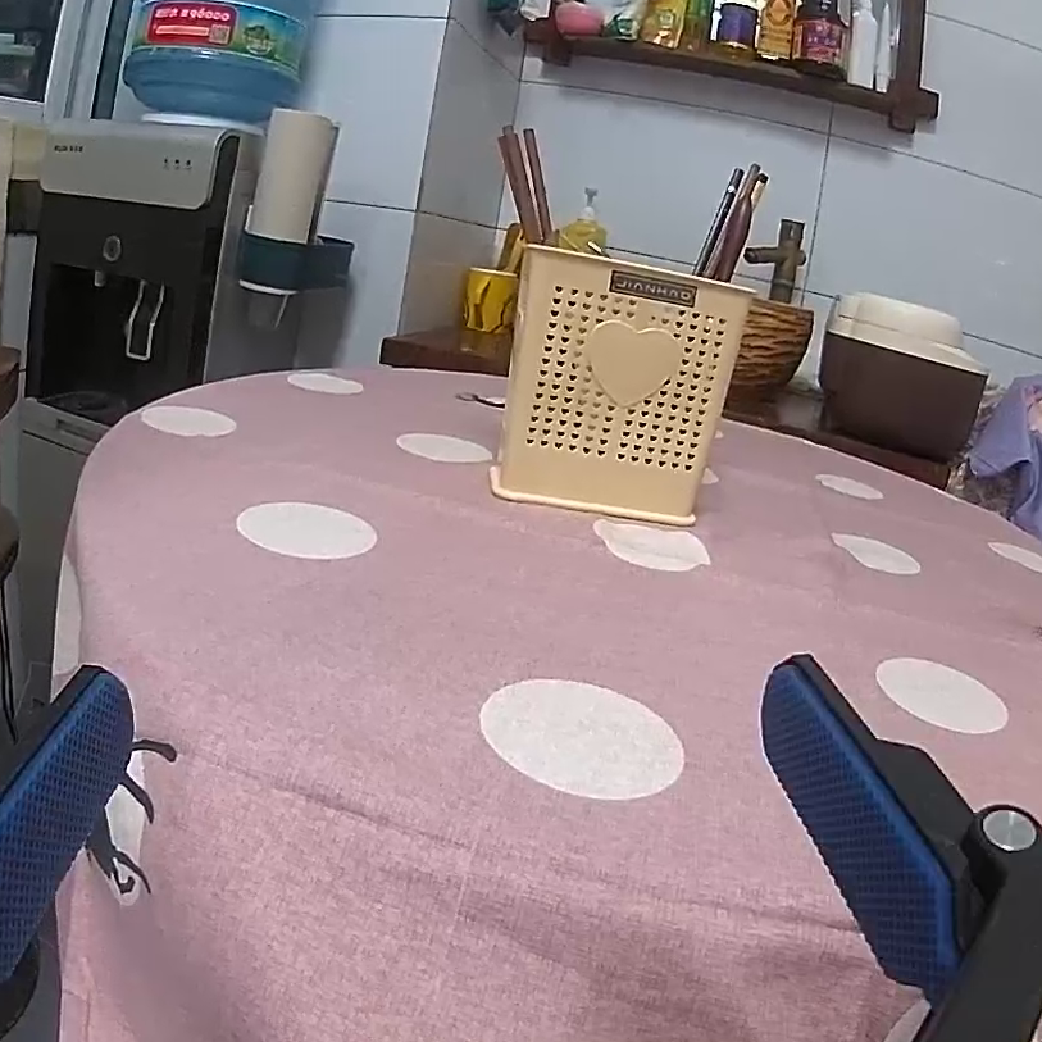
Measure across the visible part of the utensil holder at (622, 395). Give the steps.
Real span ≈ 13.2 cm
Edge pixels: (510, 369), (721, 409)
Apparent span = √((721 − 510)² + (409 − 369)²) = 215 px
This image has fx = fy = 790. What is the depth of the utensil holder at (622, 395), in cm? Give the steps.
Distance from the camera = focal length × real span / apparent span = 790 × 13.2 / 215 = 48.5 cm
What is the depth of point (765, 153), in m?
1.27
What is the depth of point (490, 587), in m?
0.35
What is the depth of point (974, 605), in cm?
40.6
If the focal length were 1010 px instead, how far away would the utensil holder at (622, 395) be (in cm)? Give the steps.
Distance from the camera = focal length × real span / apparent span = 1010 × 13.2 / 215 = 62.0 cm
